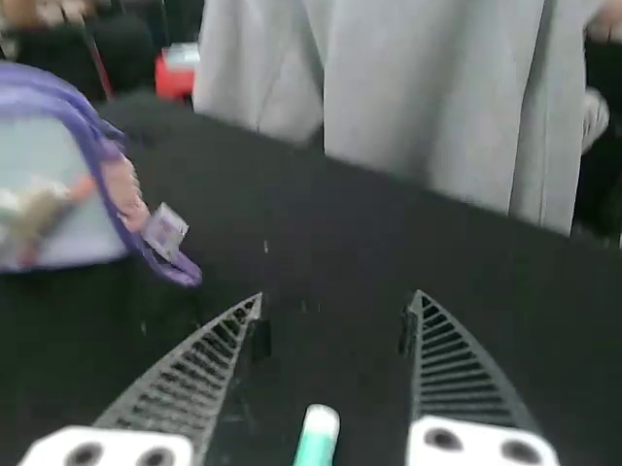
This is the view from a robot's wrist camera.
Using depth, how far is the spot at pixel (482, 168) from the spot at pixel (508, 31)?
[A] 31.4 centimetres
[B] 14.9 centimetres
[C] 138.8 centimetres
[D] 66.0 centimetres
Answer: B
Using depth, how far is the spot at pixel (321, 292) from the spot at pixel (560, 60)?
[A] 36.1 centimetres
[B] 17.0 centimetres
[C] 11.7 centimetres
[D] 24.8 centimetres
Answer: A
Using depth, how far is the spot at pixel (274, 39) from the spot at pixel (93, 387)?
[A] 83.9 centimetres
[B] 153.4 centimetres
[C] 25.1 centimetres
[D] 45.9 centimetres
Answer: D
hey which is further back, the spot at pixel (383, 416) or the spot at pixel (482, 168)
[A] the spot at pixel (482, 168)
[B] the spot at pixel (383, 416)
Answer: A
